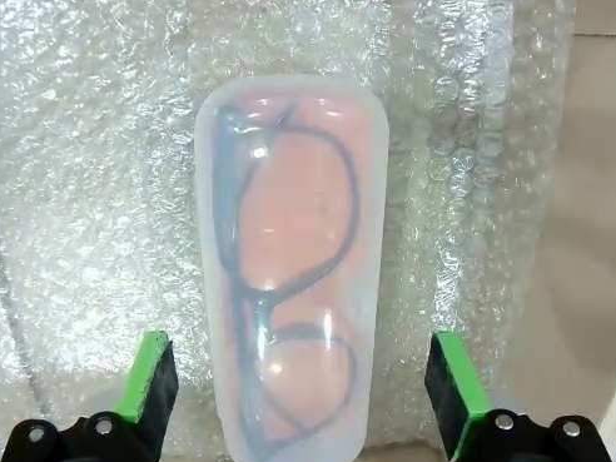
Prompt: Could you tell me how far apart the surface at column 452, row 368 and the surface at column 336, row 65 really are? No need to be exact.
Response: 0.10m.

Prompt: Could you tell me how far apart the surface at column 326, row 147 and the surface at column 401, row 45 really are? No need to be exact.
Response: 0.04m.

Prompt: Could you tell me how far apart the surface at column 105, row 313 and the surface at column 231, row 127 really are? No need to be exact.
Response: 0.10m.

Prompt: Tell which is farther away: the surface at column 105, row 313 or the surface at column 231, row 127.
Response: The surface at column 105, row 313.

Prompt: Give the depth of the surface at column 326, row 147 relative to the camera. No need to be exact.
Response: 0.14m.

